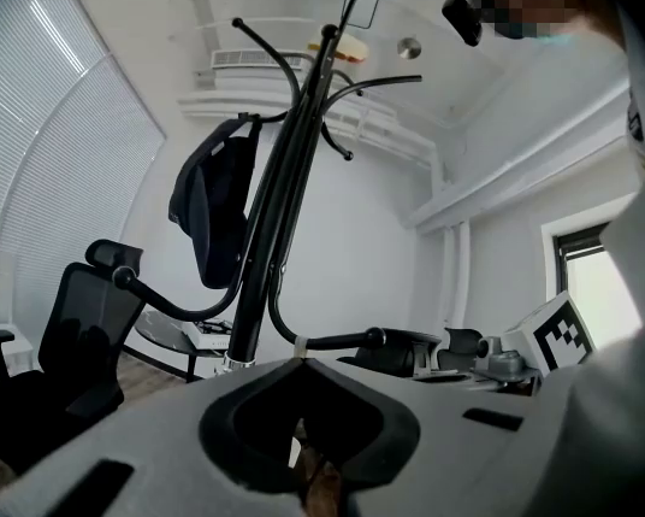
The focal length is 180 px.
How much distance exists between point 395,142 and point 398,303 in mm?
1634

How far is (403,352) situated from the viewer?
572mm

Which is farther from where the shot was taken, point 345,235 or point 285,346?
point 345,235

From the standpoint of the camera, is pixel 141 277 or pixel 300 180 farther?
pixel 141 277

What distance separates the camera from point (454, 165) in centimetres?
162.2

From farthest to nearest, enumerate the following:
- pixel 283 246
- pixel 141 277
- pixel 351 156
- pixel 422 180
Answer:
pixel 422 180 > pixel 141 277 > pixel 351 156 > pixel 283 246

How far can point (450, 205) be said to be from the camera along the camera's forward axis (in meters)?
1.37

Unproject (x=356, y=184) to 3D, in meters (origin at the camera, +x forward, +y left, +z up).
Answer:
(1.850, -0.366, 0.769)

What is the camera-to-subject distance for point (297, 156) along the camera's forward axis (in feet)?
0.72

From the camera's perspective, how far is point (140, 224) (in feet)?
4.22

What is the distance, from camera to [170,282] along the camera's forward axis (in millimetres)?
1363

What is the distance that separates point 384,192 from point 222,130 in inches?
75.50

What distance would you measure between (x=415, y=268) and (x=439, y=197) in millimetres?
724

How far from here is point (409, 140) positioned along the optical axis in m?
1.62

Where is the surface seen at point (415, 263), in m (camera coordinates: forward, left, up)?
(1.784, -0.955, -0.042)

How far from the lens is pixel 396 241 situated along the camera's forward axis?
1.79 metres

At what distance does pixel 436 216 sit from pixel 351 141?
1246mm

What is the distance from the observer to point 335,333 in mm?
1545

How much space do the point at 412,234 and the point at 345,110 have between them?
1.38 meters

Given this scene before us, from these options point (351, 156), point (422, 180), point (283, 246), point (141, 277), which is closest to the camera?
point (283, 246)

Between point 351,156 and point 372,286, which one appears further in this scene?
point 372,286

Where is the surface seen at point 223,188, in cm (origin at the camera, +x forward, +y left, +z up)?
(27.2, 16.5, 12.1)

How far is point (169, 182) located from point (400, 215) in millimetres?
2528
